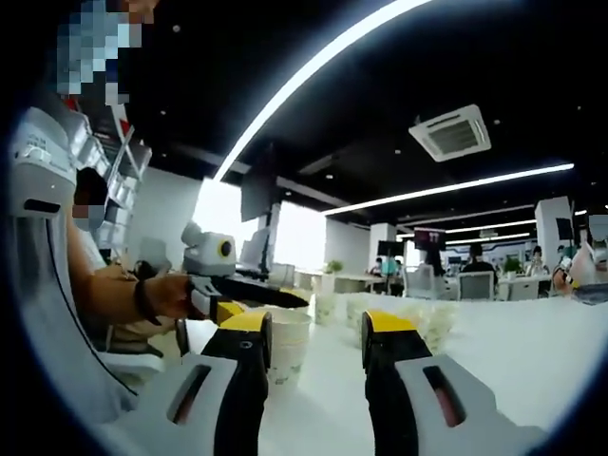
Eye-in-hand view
(1) Need depth of the surface at (416, 162) from the camera. Use m.
Solution: 3.09 metres.
(2) Is the surface at (318, 137) or the surface at (309, 162) the nearer one?
Solution: The surface at (318, 137).
(3) Distance from the surface at (416, 162) to the surface at (403, 206) in m?
Solution: 2.38 metres.
(4) Figure out the depth difference between the surface at (275, 85) and the closer surface at (358, 64)
Use m.
Solution: 0.51 metres.
(5) Depth estimate for the surface at (403, 206), please. Use m.
Solution: 5.27 metres.
(6) The surface at (230, 322) is how far from the camera in m?
Solution: 0.09 metres.
